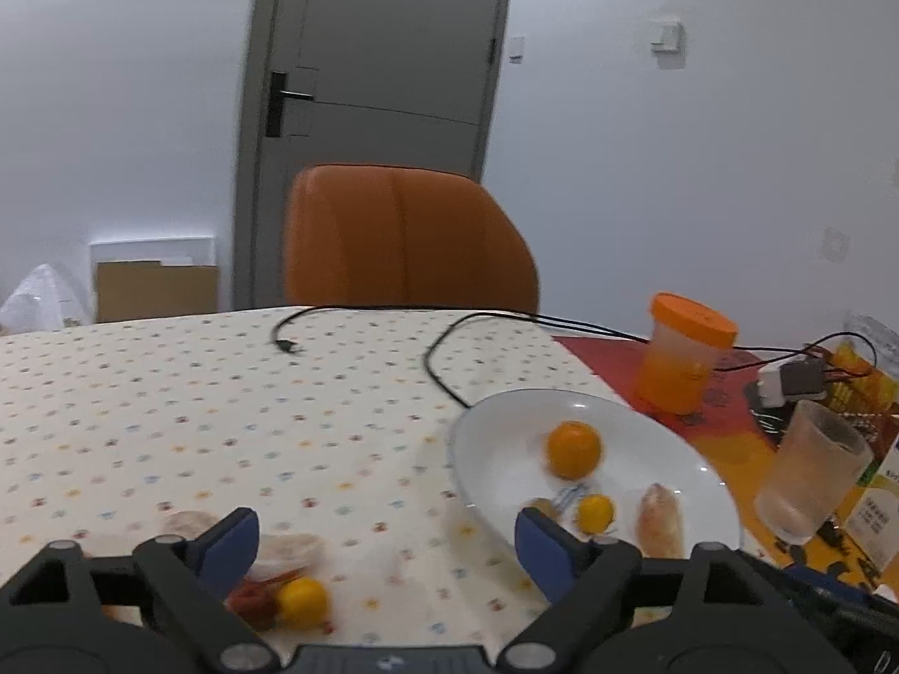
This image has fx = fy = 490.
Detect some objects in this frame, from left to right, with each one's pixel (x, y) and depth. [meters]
1. brown cardboard box: [132, 290]; 1.469 m
2. yellow ball: [302, 602]; 0.210 m
3. brown leather chair: [355, 234]; 0.643 m
4. white bowl: [497, 450]; 0.329 m
5. orange fruit: [574, 449]; 0.321 m
6. yellow ball: [595, 513]; 0.272 m
7. plastic jar with orange lid: [689, 337]; 0.414 m

